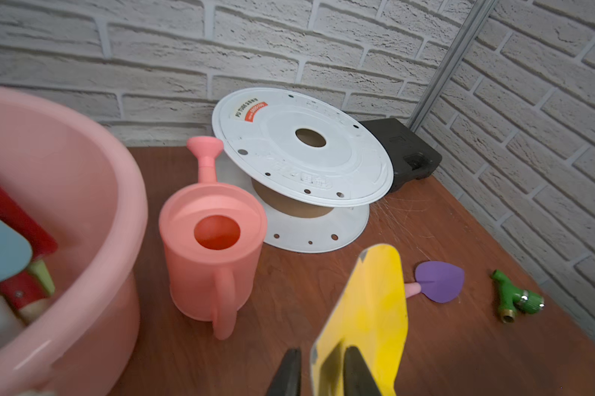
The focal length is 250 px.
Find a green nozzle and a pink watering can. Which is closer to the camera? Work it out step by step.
Green nozzle: pixel (515, 298), depth ~ 45.9 cm
Pink watering can: pixel (213, 220), depth ~ 24.1 cm
Comparison: 24.1 < 45.9
Answer: pink watering can
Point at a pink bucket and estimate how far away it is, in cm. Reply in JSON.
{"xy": [66, 170], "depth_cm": 19.1}
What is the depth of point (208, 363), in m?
0.26
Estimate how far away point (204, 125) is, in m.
0.49
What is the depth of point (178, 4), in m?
0.35
